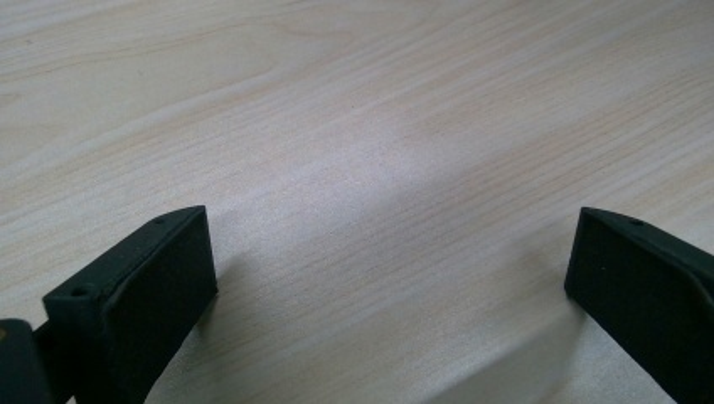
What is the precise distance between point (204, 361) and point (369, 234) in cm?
4.6

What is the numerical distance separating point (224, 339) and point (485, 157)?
0.08 meters

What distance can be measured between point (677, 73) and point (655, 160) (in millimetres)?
38

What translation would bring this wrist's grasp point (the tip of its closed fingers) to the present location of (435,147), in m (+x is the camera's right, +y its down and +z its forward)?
(0.012, -0.023, -0.010)

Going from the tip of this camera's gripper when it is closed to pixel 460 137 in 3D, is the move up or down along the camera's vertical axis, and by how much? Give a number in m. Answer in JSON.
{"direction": "up", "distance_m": 0.026}

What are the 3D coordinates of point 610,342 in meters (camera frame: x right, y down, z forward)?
(0.054, 0.030, 0.077)

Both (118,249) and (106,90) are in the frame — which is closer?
(118,249)

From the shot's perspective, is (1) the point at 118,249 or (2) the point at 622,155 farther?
(2) the point at 622,155

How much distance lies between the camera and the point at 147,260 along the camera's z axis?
60 millimetres

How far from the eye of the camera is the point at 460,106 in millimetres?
109

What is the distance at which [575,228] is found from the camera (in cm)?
9.5

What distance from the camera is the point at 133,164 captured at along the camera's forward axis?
0.10m

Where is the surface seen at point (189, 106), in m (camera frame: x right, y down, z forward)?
(-0.049, -0.028, 0.107)

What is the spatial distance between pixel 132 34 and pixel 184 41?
0.71 inches

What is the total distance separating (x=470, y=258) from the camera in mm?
90

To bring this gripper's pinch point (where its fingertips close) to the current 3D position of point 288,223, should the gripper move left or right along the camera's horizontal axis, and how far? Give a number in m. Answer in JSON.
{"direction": "left", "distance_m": 0.027}

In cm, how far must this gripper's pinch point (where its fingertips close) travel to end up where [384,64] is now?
5.1

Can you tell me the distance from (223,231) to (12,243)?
5.1 cm

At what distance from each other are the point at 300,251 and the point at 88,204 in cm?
5.7

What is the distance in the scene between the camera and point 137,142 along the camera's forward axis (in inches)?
4.02

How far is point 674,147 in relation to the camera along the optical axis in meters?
0.10

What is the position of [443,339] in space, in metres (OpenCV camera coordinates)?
(0.019, 0.031, 0.082)

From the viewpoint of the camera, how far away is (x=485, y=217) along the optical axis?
9.5cm

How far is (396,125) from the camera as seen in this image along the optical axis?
0.348 ft
